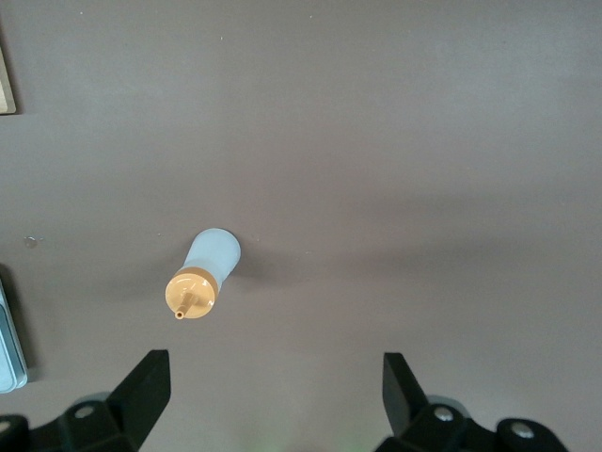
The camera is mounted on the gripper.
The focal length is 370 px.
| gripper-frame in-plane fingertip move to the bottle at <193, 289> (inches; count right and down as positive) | (-4.0, 1.2) |
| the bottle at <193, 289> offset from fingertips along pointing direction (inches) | 8.5 |
